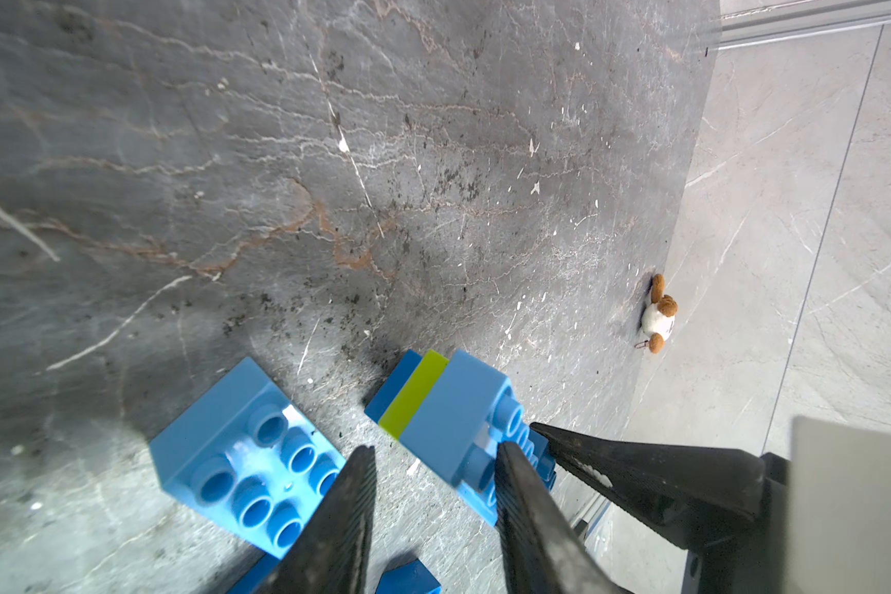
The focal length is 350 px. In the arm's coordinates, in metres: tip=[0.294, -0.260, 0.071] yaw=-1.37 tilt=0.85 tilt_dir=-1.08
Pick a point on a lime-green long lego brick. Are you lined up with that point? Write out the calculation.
Lime-green long lego brick: pixel (403, 408)
Going straight down, the gripper lands at: (327, 388)
Error right in the image ≈ 0.020 m
Error up in the image ≈ -0.009 m
Image right, in the arm's axes = (cos(yaw), sin(yaw)) = (cos(-1.37), sin(-1.37)) = (0.199, -0.980)
Image up, in the arm's axes = (-sin(yaw), cos(yaw)) = (0.980, 0.199)
Move = error right × image right + error up × image up = 0.020 × (0.199, -0.980) + (-0.009) × (0.980, 0.199) = (-0.005, -0.021) m
Target = tip + move = (0.294, -0.260) + (-0.005, -0.021) = (0.289, -0.281) m
Distance to move = √((-0.005)² + (-0.021)²) = 0.022 m
Lined up (within 0.02 m)? 0.022 ≥ 0.02, so no
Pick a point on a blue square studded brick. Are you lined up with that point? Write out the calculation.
Blue square studded brick: pixel (246, 462)
Going straight down, the gripper lands at: (327, 388)
Error right in the image ≈ -0.035 m
Error up in the image ≈ 0.002 m
Image right, in the arm's axes = (cos(yaw), sin(yaw)) = (cos(-1.37), sin(-1.37)) = (0.199, -0.980)
Image up, in the arm's axes = (-sin(yaw), cos(yaw)) = (0.980, 0.199)
Move = error right × image right + error up × image up = -0.035 × (0.199, -0.980) + 0.002 × (0.980, 0.199) = (-0.005, 0.035) m
Target = tip + move = (0.294, -0.260) + (-0.005, 0.035) = (0.289, -0.225) m
Distance to move = √((-0.005)² + 0.035²) = 0.035 m
Lined up (within 0.02 m)? 0.035 ≥ 0.02, so no
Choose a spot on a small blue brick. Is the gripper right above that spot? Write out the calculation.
Small blue brick: pixel (410, 361)
Going straight down, the gripper lands at: (327, 388)
Error right in the image ≈ 0.038 m
Error up in the image ≈ -0.002 m
Image right, in the arm's axes = (cos(yaw), sin(yaw)) = (cos(-1.37), sin(-1.37)) = (0.199, -0.980)
Image up, in the arm's axes = (-sin(yaw), cos(yaw)) = (0.980, 0.199)
Move = error right × image right + error up × image up = 0.038 × (0.199, -0.980) + (-0.002) × (0.980, 0.199) = (0.006, -0.038) m
Target = tip + move = (0.294, -0.260) + (0.006, -0.038) = (0.300, -0.298) m
Distance to move = √(0.006² + (-0.038)²) = 0.038 m
Lined up (within 0.02 m)? 0.038 ≥ 0.02, so no
